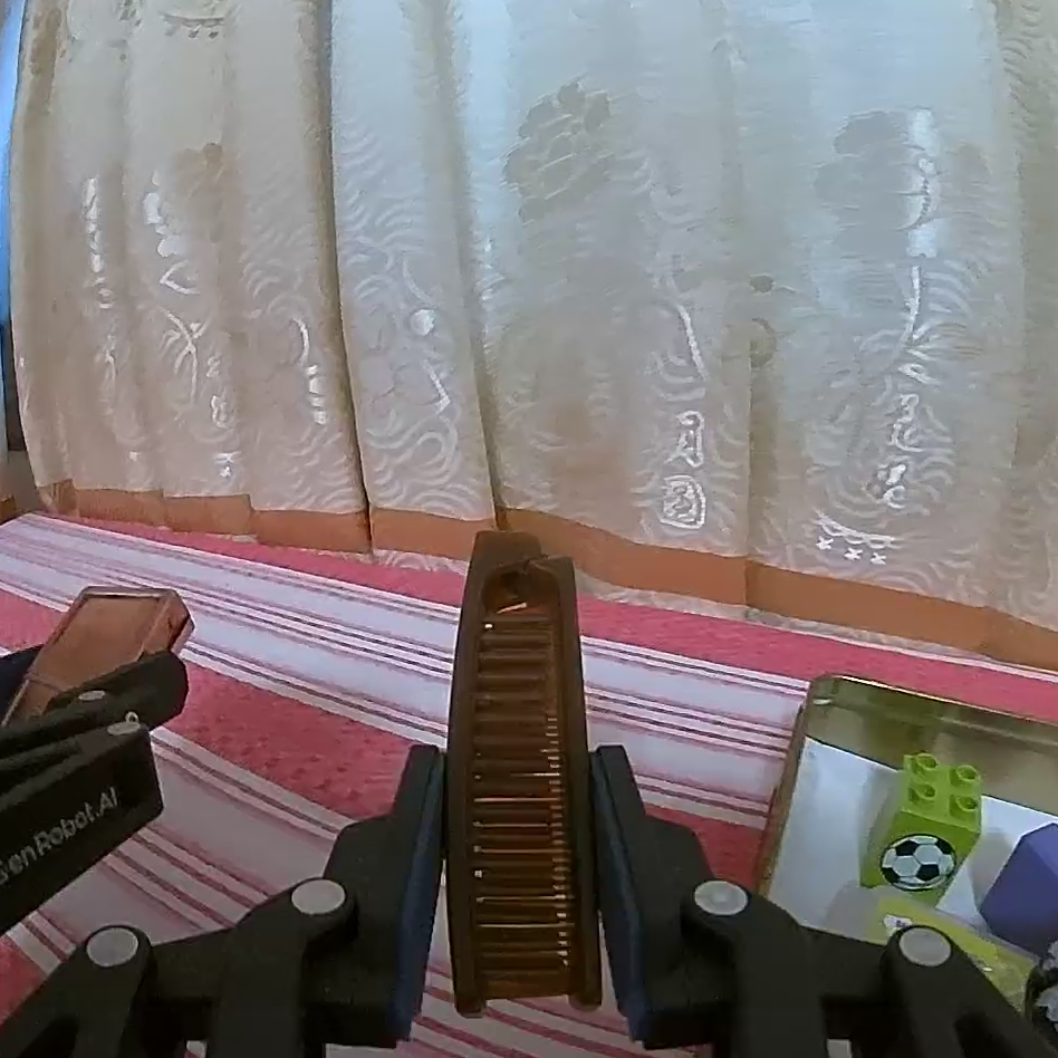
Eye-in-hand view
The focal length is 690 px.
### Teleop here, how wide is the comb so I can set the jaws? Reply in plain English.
Around 2.5 cm across.

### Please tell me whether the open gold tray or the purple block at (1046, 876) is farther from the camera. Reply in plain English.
That's the open gold tray.

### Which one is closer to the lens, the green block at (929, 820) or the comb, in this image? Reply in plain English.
The comb is the nearer one.

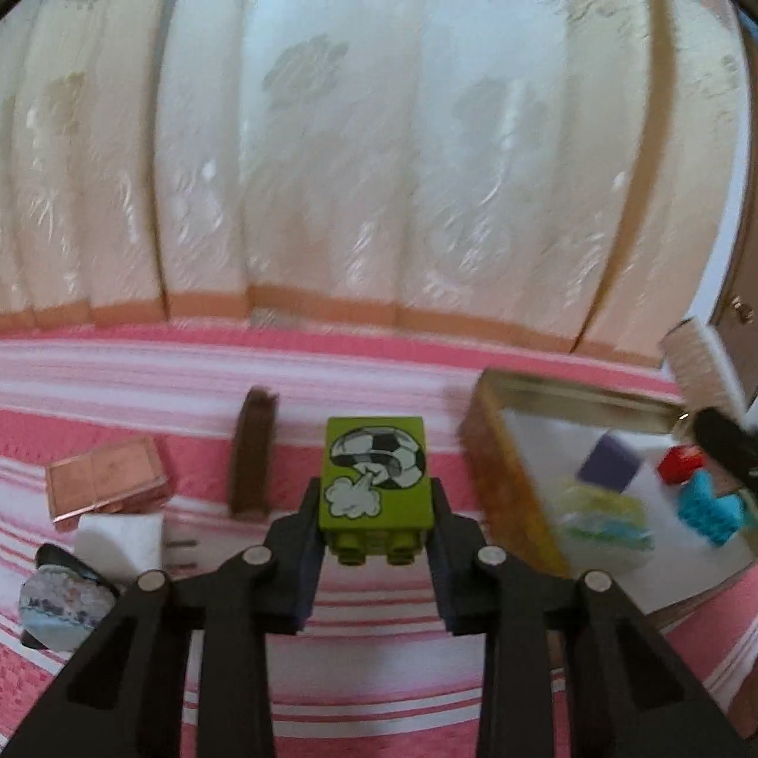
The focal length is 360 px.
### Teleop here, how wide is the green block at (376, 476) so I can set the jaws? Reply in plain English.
Around 3.2 cm across.

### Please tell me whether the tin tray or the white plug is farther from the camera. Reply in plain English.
That's the tin tray.

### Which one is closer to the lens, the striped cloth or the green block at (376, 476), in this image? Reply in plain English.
The green block is the nearer one.

